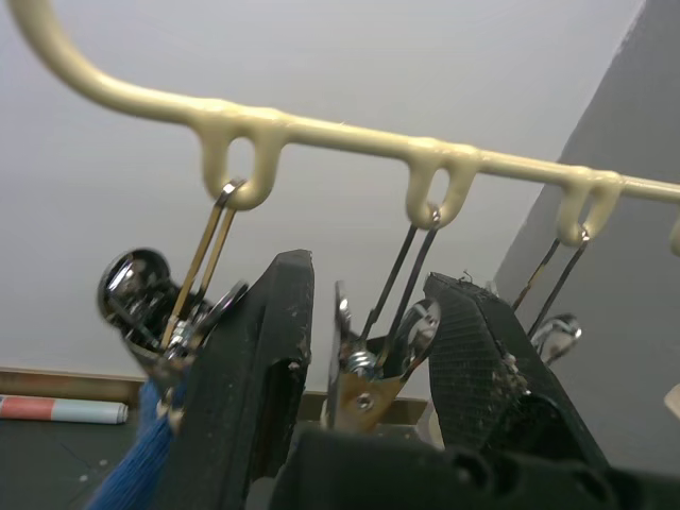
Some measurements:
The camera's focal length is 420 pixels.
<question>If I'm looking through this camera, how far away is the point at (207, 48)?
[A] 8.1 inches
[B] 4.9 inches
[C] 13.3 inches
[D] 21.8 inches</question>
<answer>[D] 21.8 inches</answer>
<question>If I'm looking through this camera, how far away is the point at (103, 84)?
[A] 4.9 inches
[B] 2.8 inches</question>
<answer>[B] 2.8 inches</answer>
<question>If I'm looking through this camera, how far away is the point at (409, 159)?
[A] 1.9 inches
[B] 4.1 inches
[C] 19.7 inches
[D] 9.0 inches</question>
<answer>[B] 4.1 inches</answer>
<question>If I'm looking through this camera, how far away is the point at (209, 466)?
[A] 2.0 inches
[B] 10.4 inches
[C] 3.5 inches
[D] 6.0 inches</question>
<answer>[A] 2.0 inches</answer>
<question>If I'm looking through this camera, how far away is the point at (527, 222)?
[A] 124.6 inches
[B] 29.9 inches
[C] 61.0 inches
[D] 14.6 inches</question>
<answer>[B] 29.9 inches</answer>
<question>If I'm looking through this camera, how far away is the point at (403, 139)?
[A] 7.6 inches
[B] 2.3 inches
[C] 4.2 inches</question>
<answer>[C] 4.2 inches</answer>
